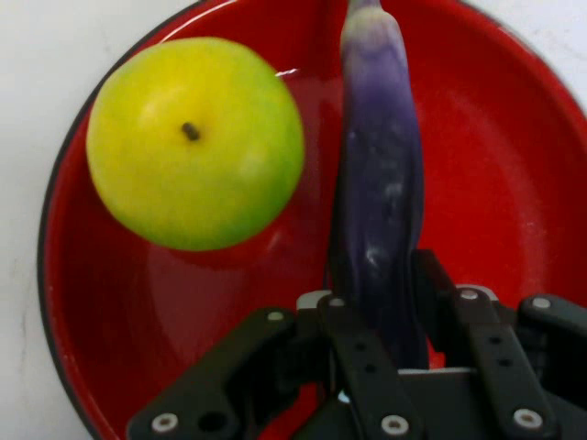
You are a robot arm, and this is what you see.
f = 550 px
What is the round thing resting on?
A red plate with a dark rim
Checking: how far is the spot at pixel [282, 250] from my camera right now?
24.7 cm
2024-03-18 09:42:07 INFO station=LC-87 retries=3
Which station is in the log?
LC-87
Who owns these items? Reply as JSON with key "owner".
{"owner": "can't tell from the photo"}
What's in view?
Yellow-green round fruit, purple eggplant, red plate, black gripper
